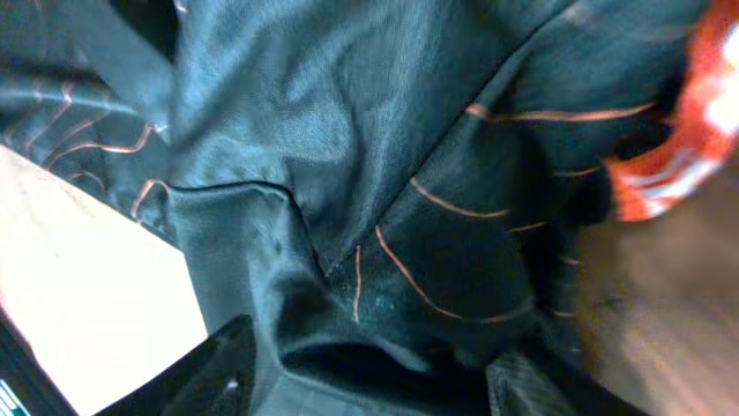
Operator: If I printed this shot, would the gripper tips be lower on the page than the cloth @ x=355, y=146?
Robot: yes
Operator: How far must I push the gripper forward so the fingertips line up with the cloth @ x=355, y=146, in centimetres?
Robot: approximately 1.5 cm
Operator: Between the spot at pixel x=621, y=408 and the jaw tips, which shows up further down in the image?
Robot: the spot at pixel x=621, y=408
